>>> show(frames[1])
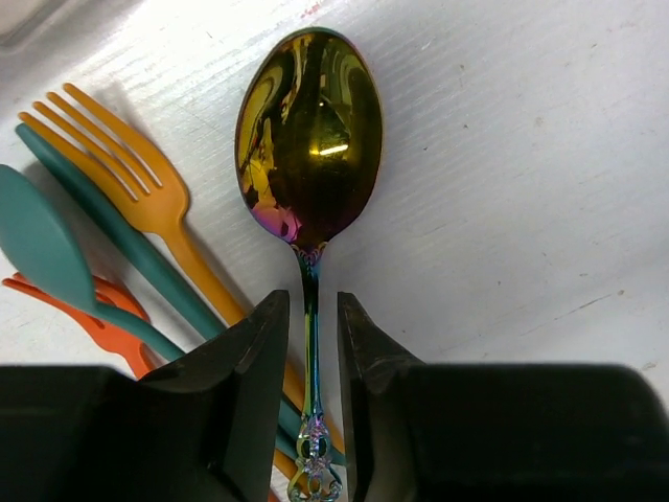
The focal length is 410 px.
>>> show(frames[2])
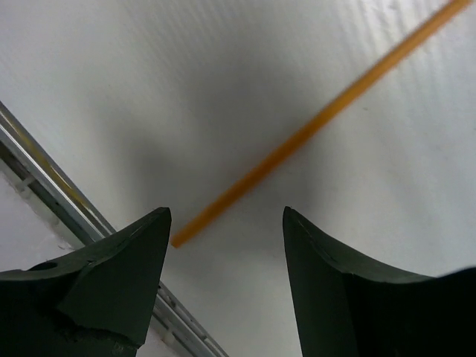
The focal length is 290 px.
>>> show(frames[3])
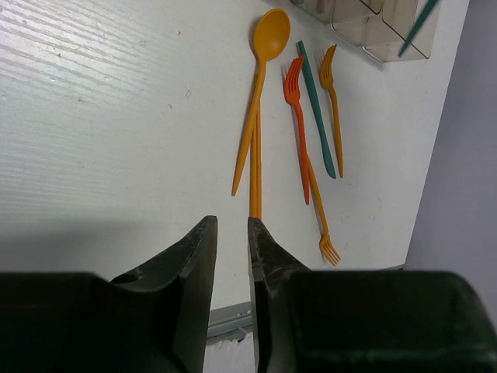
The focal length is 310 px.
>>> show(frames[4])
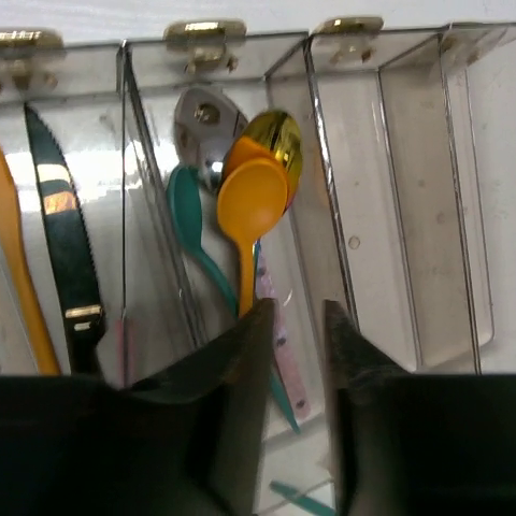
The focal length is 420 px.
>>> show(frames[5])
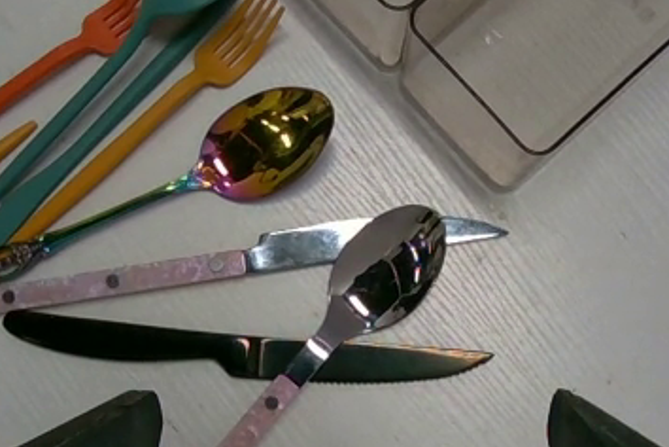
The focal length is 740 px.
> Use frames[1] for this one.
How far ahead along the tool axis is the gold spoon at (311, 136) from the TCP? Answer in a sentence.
The approach depth from the fingertips to the gold spoon at (311, 136) is about 0.9 cm.
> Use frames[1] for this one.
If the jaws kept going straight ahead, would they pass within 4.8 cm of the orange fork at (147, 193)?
no
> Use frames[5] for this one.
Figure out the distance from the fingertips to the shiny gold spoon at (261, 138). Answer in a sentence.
The gap between the jaw tips and the shiny gold spoon at (261, 138) is about 19.9 cm.
